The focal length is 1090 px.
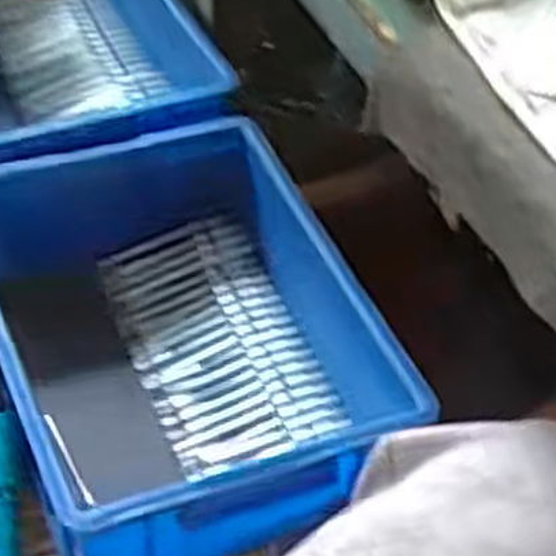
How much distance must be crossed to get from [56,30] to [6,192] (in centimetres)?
25.7

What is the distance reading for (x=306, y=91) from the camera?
1163mm

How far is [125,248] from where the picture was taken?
89.8 centimetres

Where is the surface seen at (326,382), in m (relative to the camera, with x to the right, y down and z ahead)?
(0.037, 0.080, 0.830)

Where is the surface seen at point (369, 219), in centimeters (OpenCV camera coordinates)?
(8.8, -5.6, 106.5)

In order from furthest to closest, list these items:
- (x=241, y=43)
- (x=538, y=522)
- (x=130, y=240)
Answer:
(x=241, y=43) > (x=130, y=240) > (x=538, y=522)

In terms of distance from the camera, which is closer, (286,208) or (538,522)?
(538,522)

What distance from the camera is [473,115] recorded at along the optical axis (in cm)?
60.7

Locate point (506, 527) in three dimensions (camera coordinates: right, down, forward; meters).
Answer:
(0.125, 0.137, 0.589)

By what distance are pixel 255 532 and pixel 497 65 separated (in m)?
0.334

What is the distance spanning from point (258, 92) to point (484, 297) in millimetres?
336

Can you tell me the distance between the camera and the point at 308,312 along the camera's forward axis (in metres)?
0.857

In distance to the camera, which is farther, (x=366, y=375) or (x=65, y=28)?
(x=65, y=28)

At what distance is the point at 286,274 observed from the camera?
85.6cm

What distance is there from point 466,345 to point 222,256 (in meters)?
0.328

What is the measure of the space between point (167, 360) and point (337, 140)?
0.404 metres

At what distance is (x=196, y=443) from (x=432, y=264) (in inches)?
14.10

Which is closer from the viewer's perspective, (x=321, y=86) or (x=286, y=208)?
(x=286, y=208)

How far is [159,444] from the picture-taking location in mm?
826

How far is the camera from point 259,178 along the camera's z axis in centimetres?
83.3

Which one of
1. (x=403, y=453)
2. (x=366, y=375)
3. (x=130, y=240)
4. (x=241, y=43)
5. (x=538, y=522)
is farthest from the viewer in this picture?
(x=241, y=43)

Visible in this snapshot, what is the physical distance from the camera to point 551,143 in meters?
0.610

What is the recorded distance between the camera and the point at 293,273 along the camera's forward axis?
852 mm
